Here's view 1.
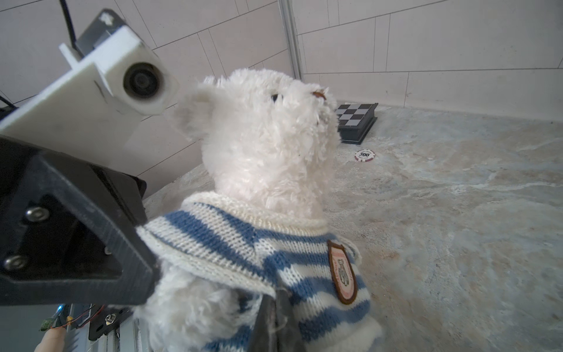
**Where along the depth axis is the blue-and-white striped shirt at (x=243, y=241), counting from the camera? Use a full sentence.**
The distance from the camera to the blue-and-white striped shirt at (x=243, y=241) is 8.6 centimeters.

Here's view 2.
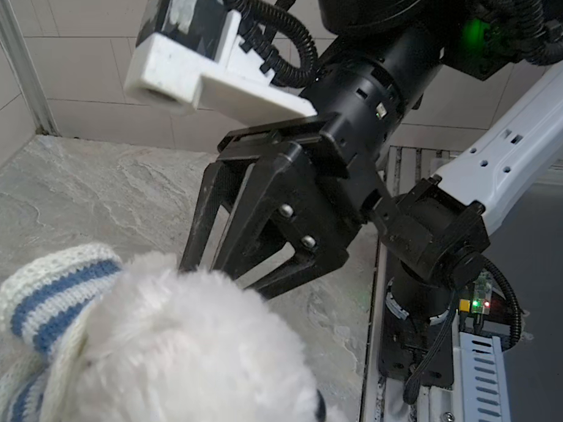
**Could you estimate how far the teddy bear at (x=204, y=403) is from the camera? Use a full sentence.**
The range from the camera to the teddy bear at (x=204, y=403) is 6.7 centimeters.

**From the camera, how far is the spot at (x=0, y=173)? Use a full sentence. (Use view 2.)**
The estimated depth of the spot at (x=0, y=173) from the camera is 72.0 centimeters.

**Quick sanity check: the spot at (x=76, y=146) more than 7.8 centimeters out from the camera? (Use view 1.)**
Yes.

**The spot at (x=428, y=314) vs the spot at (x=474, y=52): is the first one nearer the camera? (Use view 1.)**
Yes.

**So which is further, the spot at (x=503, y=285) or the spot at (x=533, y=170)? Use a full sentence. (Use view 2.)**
For the spot at (x=503, y=285) versus the spot at (x=533, y=170), the deeper object is the spot at (x=503, y=285).

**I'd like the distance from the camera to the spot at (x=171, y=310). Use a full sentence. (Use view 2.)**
Along the camera's viewing axis, the spot at (x=171, y=310) is 7.6 centimeters out.

